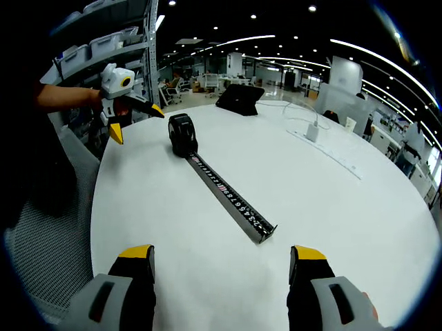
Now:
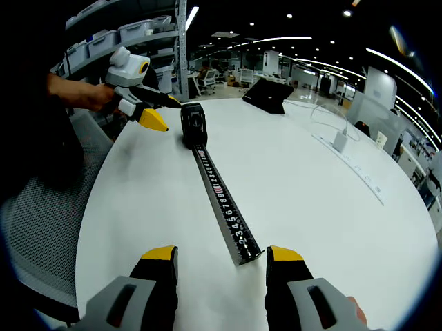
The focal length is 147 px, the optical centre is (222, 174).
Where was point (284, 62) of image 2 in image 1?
[247, 62]
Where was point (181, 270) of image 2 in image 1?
[211, 262]
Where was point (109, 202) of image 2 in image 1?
[116, 218]
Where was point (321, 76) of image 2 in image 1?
[285, 71]
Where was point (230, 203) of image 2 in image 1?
[236, 197]
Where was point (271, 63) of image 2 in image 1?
[235, 64]
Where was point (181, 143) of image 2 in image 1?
[172, 152]
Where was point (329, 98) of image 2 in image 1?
[295, 92]
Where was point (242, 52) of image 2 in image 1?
[205, 57]
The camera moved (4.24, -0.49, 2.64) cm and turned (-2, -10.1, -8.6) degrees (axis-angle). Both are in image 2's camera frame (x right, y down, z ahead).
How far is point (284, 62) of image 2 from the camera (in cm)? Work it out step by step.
In image 1: (247, 62)
Lens distortion: too large to triangulate
Estimated depth: about 421.1 cm
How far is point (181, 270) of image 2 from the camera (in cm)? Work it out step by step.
In image 1: (211, 262)
Lens distortion: too large to triangulate
Estimated depth: about 12.6 cm
